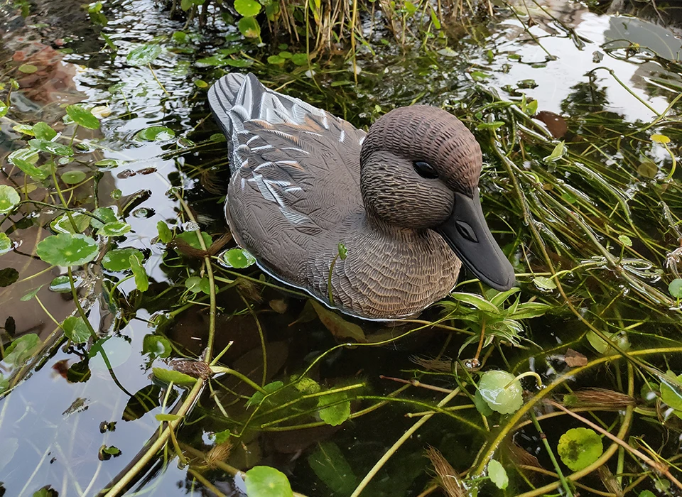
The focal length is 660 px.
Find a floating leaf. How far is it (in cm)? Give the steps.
Position in the image: (67, 249)
Edges: (35, 250), (98, 249)
Span in pixels = sqrt((98 - 35)^2 + (250 - 249)^2) = 63 px
Real span ≈ 4.4 cm
Distance = focal length * real span / span in pixels = 660 * 4.4 / 63 = 46.1 cm
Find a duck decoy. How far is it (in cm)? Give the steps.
Position in the image: (355, 199)
Edges: (210, 106), (513, 274)
Span in pixels = sqrt((513 - 210)^2 + (274 - 106)^2) = 346 px
Real span ≈ 27.4 cm
Distance = focal length * real span / span in pixels = 660 * 27.4 / 346 = 52.3 cm
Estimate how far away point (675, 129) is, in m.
0.739
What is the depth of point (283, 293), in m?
0.563
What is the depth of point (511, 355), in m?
0.509
